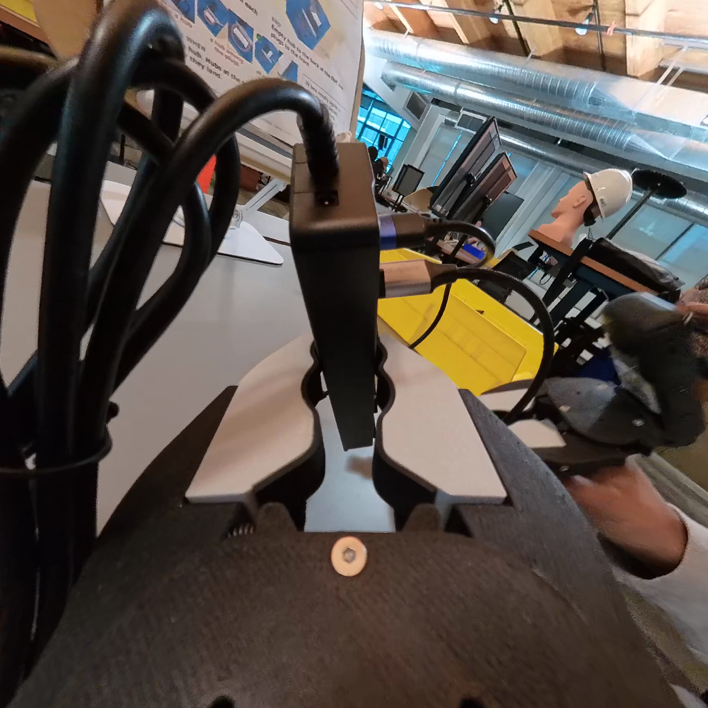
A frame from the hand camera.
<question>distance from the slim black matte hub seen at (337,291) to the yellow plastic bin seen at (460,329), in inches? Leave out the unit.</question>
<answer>13.9</answer>
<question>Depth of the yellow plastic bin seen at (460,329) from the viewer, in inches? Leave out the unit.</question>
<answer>15.8</answer>
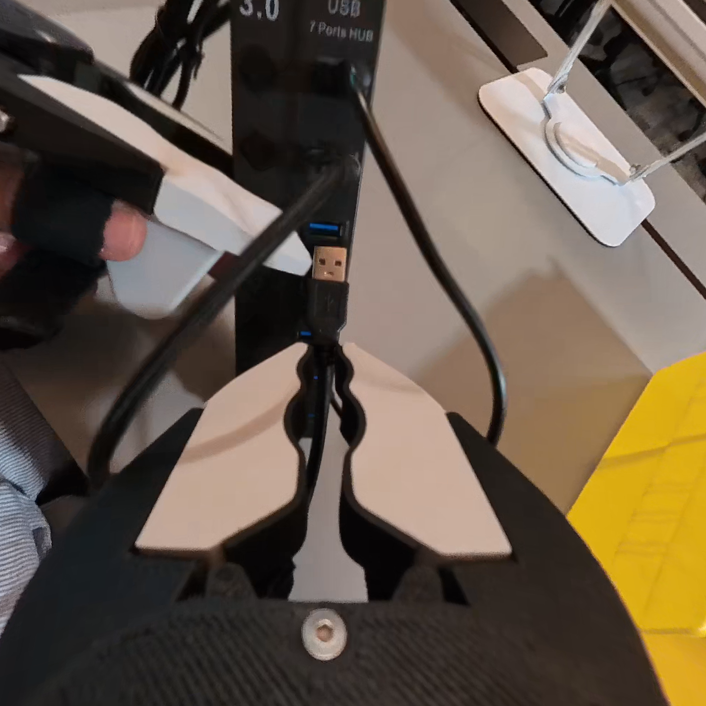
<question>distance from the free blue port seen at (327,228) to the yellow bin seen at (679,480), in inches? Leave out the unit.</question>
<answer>9.5</answer>
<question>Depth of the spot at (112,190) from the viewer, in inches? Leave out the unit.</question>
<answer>4.2</answer>
